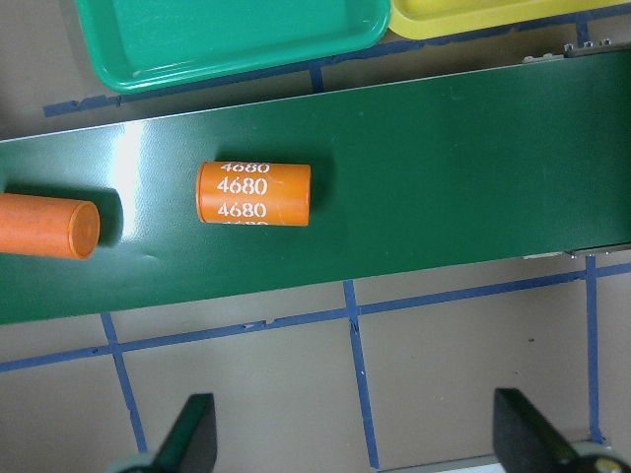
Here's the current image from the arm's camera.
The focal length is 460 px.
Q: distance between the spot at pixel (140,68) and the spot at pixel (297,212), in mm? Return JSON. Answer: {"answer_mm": 205}
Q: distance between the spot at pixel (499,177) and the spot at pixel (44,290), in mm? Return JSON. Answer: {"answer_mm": 382}
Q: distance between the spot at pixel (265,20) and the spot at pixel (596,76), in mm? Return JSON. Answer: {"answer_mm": 269}
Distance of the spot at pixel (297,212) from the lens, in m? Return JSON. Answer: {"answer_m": 0.333}
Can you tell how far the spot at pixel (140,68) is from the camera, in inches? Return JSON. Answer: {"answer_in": 15.8}
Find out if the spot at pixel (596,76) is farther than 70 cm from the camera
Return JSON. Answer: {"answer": false}
